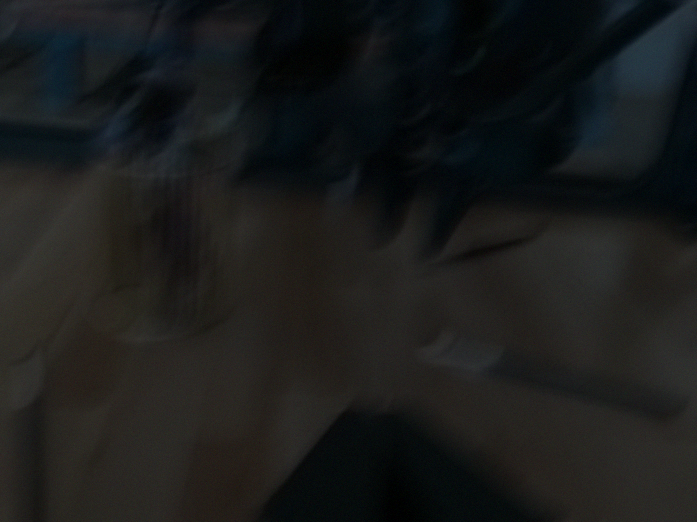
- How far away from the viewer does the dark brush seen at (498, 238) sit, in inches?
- About 26.6 inches from the camera.
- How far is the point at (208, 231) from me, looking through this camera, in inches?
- About 18.1 inches from the camera.
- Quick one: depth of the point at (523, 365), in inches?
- About 18.8 inches from the camera.
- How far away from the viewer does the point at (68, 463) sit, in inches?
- Close to 14.0 inches.
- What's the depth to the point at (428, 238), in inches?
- About 22.8 inches from the camera.
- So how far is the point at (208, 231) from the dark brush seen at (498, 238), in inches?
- Somewhere around 11.6 inches.
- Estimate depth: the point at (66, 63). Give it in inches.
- Somewhere near 65.1 inches.
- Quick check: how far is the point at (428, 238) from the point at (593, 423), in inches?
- Estimated: 7.6 inches.
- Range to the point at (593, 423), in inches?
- It's 17.1 inches away.
